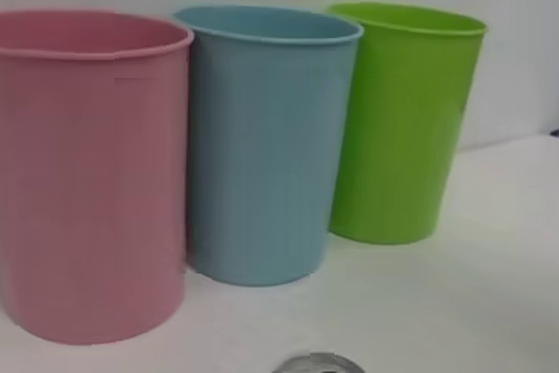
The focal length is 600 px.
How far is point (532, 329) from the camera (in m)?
0.532
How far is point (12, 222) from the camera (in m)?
0.424
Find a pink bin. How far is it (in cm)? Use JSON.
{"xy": [80, 153], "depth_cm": 39.1}
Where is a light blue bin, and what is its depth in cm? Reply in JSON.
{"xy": [266, 112], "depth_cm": 47.2}
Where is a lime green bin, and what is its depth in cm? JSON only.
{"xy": [411, 84], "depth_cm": 56.0}
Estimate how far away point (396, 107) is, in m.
0.572
